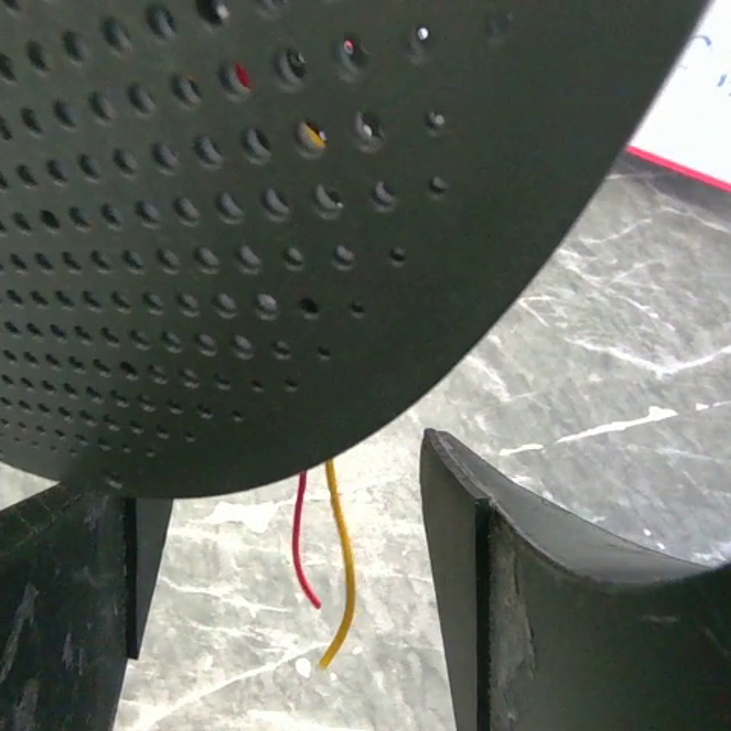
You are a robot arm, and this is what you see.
the dark grey perforated spool at [160, 290] side relative to gripper (left/right): left
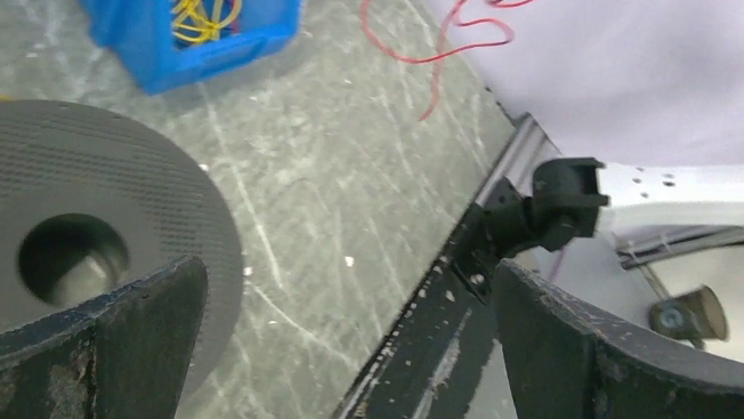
the dark grey perforated spool at [10, 164] side relative to gripper (left/right): left
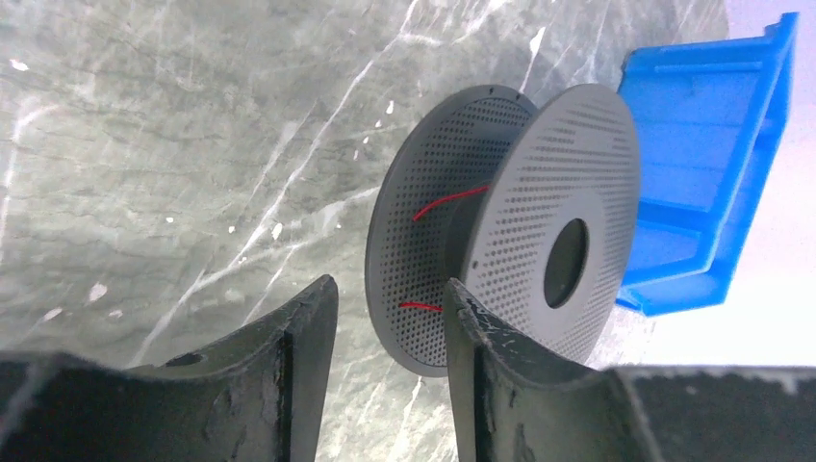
the dark grey perforated spool at [451, 153] side relative to gripper (left/right): right
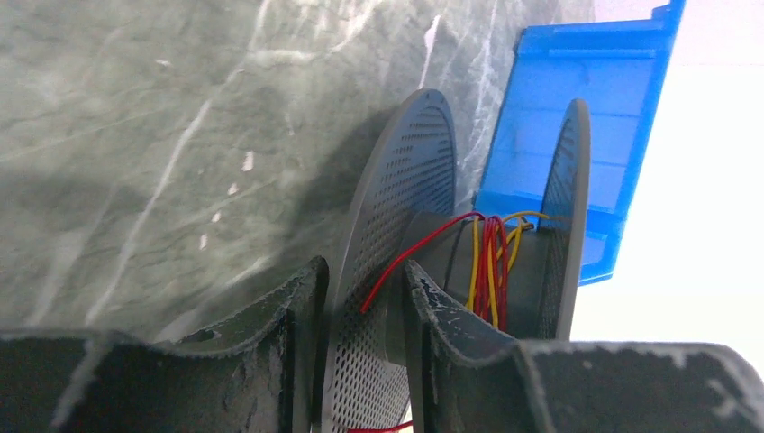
the blue bin at [597, 62] side relative to gripper (left/right): right
